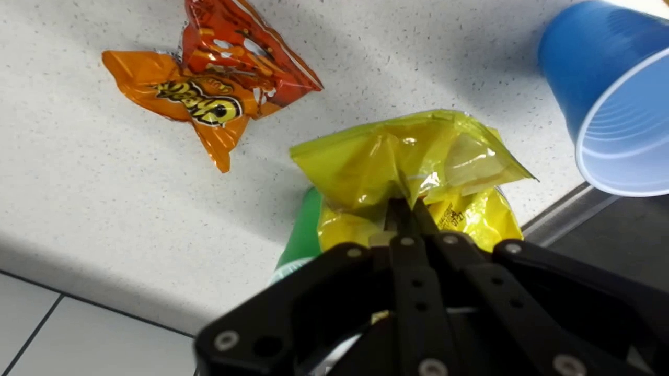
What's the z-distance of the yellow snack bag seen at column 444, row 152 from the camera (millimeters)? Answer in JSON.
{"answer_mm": 158}
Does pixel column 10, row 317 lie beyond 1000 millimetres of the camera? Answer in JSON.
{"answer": false}
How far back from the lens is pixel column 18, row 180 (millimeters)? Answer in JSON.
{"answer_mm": 391}
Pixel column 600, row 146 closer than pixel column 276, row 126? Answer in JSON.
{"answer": true}
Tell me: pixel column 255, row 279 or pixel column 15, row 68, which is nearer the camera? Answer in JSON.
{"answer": "pixel column 15, row 68"}
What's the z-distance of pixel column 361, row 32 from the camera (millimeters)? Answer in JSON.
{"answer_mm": 282}
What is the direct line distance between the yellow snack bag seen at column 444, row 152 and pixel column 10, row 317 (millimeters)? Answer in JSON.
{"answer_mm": 564}
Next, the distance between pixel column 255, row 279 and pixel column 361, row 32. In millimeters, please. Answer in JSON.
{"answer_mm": 321}
